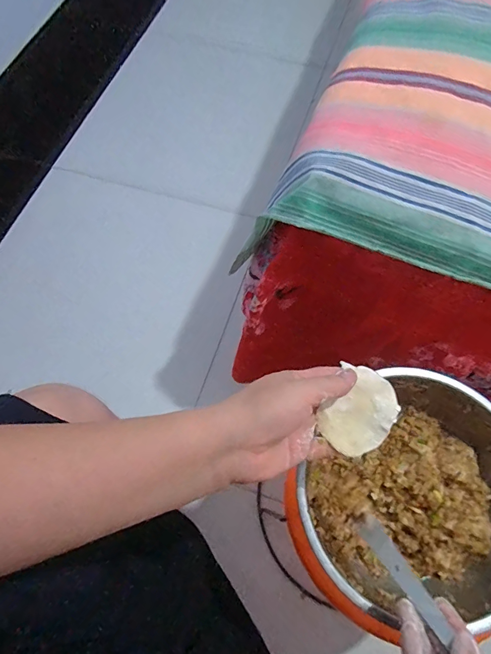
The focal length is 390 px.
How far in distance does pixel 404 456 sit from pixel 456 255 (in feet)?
0.714

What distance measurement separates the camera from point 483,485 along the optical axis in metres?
0.411

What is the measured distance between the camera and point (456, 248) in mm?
374

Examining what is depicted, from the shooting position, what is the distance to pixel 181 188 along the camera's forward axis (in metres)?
1.382

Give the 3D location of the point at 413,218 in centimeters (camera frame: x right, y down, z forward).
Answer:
(16.2, -10.4, 38.0)

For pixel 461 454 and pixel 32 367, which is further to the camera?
pixel 32 367

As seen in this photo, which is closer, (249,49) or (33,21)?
(33,21)

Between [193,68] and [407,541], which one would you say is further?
[193,68]

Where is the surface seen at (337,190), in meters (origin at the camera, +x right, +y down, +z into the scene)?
(0.091, -0.135, 0.391)

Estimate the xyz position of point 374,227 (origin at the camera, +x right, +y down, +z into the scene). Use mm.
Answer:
(128, -99, 393)

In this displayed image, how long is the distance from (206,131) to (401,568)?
4.354ft

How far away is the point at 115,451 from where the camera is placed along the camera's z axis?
0.246 metres

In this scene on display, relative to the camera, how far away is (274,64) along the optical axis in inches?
48.80

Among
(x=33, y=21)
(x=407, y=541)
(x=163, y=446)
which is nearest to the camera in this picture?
(x=163, y=446)

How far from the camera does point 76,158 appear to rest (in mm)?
1111

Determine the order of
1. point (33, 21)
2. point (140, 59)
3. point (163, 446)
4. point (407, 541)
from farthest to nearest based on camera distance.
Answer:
point (140, 59)
point (33, 21)
point (407, 541)
point (163, 446)

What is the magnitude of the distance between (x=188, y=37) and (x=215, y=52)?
0.090 metres

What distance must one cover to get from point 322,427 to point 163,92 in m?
1.289

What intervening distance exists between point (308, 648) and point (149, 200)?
914 millimetres

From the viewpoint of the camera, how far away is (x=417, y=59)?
1.455 ft

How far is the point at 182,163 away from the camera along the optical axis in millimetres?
1335

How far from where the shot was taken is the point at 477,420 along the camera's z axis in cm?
43.1

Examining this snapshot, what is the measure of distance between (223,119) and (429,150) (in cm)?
107.9
